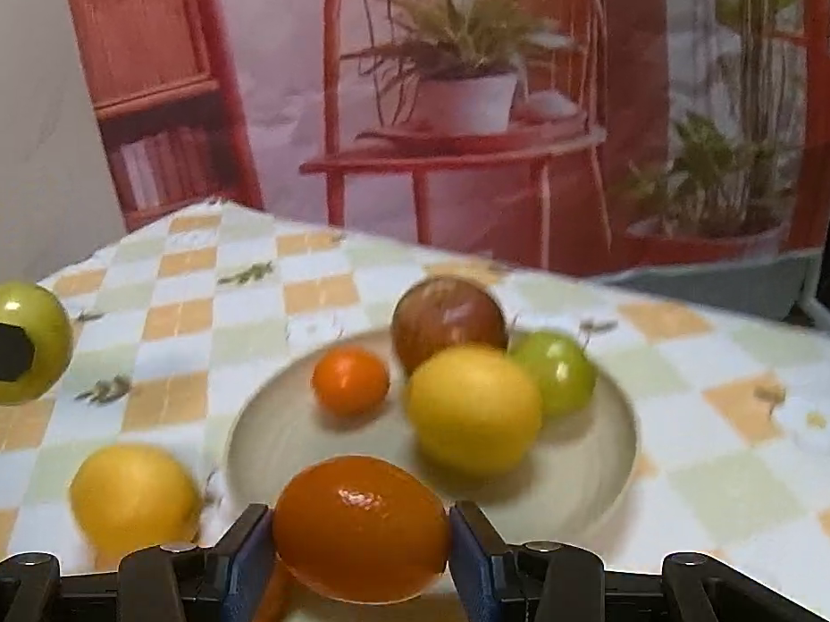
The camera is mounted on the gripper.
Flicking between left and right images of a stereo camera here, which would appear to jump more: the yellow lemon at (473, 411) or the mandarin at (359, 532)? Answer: The mandarin.
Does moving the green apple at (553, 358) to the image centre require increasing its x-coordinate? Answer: No.
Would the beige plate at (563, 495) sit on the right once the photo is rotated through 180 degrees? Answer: No.
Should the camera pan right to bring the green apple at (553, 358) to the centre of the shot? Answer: Yes.
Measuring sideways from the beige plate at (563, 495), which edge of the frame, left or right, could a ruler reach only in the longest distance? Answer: Left.
